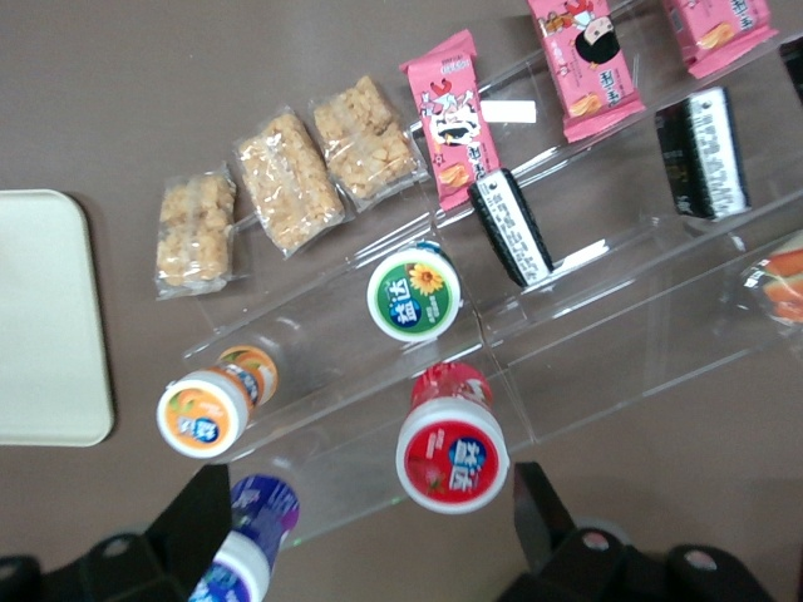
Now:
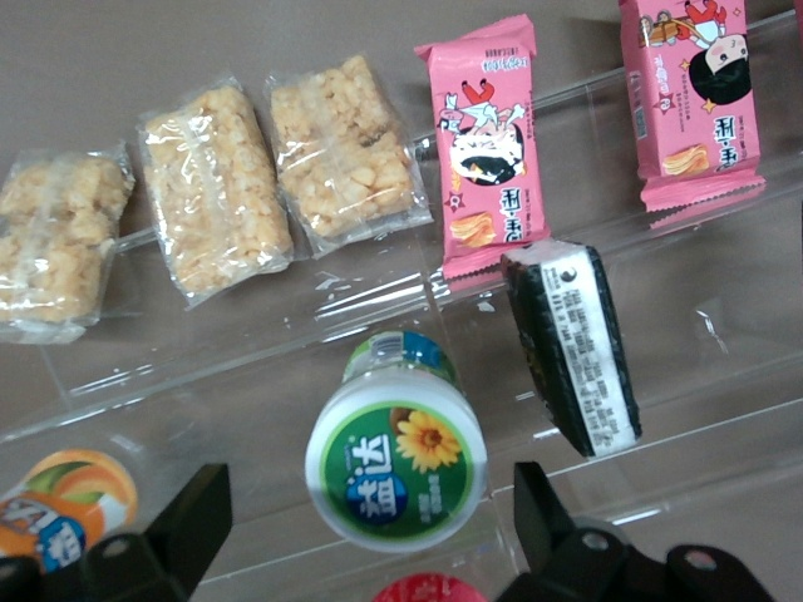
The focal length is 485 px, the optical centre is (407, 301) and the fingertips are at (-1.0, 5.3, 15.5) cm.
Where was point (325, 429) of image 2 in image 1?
[374, 281]
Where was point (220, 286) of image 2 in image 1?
[302, 241]
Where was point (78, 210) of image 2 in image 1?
[208, 209]
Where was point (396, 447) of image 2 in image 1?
[410, 284]
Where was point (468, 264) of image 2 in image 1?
[456, 199]
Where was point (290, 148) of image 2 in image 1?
[331, 145]
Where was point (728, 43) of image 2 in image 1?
[598, 23]
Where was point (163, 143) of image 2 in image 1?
[252, 158]
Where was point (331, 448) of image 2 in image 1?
[378, 290]
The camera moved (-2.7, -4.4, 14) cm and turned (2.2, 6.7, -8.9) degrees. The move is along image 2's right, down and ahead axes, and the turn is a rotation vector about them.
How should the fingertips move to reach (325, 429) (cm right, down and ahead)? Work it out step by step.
Same point in image 1: (374, 281)
Lens distortion: small
Without the rotation = (374, 281) rotated by (-2.2, -6.7, 8.9) degrees = (319, 290)
Disparity in y = 290 - 429 = -139 px
Pixels from centre = 290 - 301 = -11 px
Depth = (focal length × move down - pixels from centre × move ahead) / disparity = (485 × (-4.4) - (-11) × 14) / (-139) = (-2134 - (-154)) / (-139) = -1980 / (-139) = 14.2 cm
Right of the camera = (x - centre x) × depth / focal length = (325 - 407) × 14.2 / 485 = -2.4 cm
Down from the camera = (y - centre y) × depth / focal length = (429 - 301) × 14.2 / 485 = 3.7 cm
From the fingertips = (right, down, depth) - fingertips = (-2.4, 3.7, 14.2) - (-1.0, 5.3, 15.5) = (-1.4, -1.6, -1.3) cm
Between the fingers? maybe
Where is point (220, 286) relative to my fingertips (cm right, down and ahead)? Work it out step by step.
Same point in image 1: (302, 241)
Lens distortion: small
Without the rotation = (302, 241) rotated by (-2.2, -6.7, 8.9) degrees = (251, 238)
Disparity in y = 238 - 286 = -48 px
Pixels from centre = 238 - 301 = -63 px
Depth = (focal length × move down - pixels from centre × move ahead) / disparity = (485 × (-4.4) - (-63) × 14) / (-48) = (-2134 - (-882)) / (-48) = -1252 / (-48) = 26.1 cm
Right of the camera = (x - centre x) × depth / focal length = (220 - 407) × 26.1 / 485 = -10.1 cm
Down from the camera = (y - centre y) × depth / focal length = (286 - 301) × 26.1 / 485 = -0.8 cm
From the fingertips = (right, down, depth) - fingertips = (-10.1, -0.8, 26.1) - (-1.0, 5.3, 15.5) = (-9.1, -6.1, 10.6) cm
Between the fingers? no
